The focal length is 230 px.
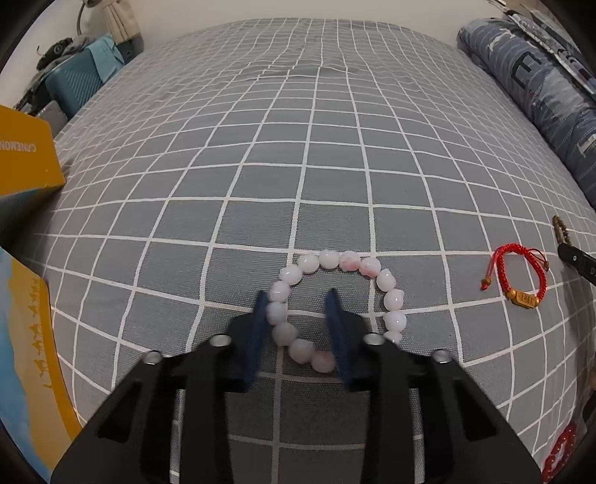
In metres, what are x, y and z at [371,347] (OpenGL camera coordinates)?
(0.026, -0.036, -0.071)

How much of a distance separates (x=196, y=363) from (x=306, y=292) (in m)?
0.069

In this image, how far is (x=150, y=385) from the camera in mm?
50

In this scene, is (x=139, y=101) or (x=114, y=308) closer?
(x=114, y=308)

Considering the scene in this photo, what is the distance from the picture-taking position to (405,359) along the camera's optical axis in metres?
0.065

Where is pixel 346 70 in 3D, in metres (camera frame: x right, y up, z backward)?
(0.091, 0.319, -0.325)

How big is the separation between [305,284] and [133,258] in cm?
11.8

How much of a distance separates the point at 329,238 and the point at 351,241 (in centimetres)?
1.4

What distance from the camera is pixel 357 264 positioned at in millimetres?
122

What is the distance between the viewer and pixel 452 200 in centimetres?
15.1

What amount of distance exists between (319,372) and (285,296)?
0.139ft

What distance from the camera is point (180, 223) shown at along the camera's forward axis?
0.471 ft

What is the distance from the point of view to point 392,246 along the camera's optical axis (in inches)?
5.16

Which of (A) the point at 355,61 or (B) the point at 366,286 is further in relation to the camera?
(A) the point at 355,61

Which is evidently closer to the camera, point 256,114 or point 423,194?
point 423,194

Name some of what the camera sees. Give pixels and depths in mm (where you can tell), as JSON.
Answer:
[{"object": "yellow box", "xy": [26, 156]}, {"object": "white beads", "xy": [328, 259], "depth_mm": 125}]

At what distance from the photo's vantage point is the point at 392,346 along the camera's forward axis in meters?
0.071

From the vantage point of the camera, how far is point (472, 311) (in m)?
0.104
